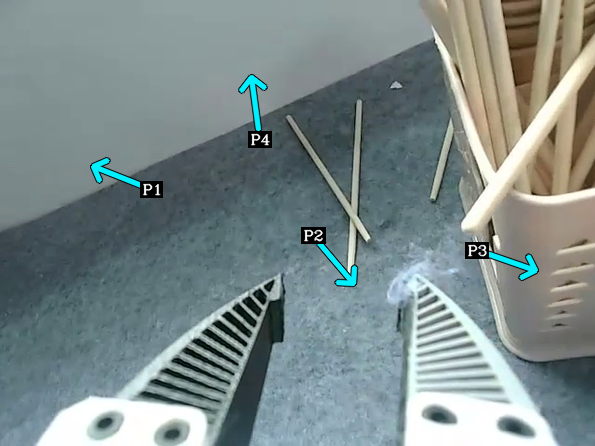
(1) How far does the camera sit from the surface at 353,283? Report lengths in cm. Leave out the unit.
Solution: 30.4
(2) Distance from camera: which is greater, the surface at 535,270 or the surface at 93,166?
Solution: surface at 93,166
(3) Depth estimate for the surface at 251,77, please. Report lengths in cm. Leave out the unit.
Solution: 42.8
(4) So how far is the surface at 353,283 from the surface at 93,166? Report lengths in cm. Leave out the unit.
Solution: 34.4
